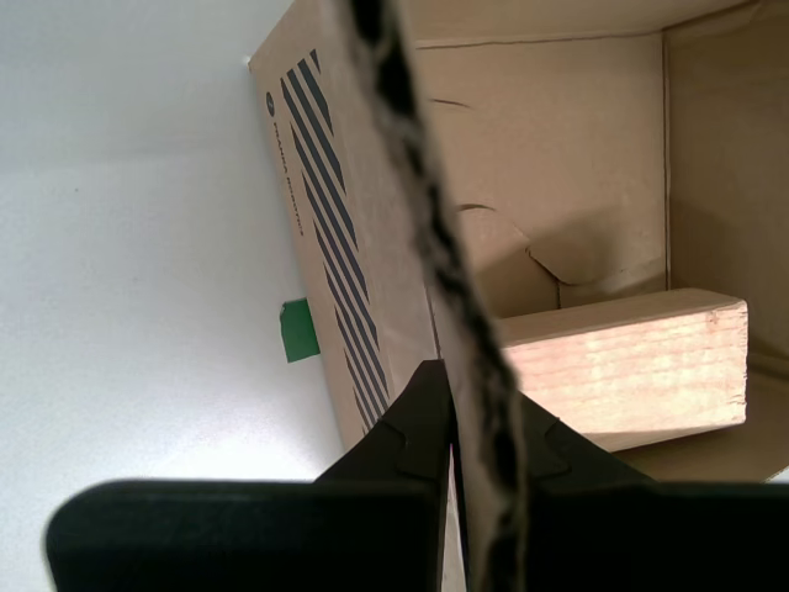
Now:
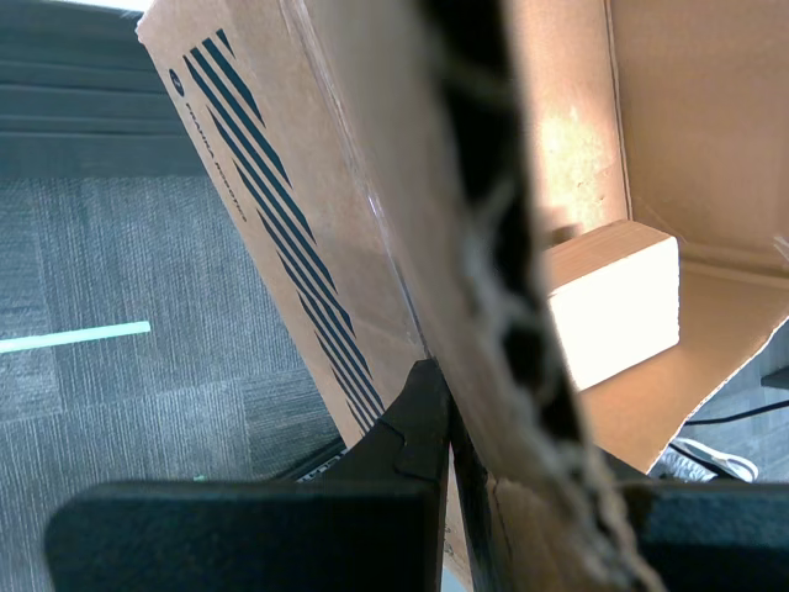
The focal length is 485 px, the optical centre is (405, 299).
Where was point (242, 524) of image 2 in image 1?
on the gripper
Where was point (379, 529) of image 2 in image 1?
on the gripper
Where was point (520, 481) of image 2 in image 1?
on the gripper
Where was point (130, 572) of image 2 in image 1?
on the gripper
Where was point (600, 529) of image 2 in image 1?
on the gripper
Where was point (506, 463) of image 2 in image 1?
on the gripper
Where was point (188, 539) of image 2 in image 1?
on the gripper
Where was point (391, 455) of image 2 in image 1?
on the gripper
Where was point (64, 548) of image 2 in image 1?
on the gripper
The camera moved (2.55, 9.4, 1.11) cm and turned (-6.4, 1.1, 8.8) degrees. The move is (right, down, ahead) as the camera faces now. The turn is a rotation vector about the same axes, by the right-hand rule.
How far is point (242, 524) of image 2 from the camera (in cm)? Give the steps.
Same point in image 1: it moves with the camera, so can't triangulate
Estimated depth: about 3.3 cm
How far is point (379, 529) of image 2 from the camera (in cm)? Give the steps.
Same point in image 1: it moves with the camera, so can't triangulate
Estimated depth: about 3.4 cm
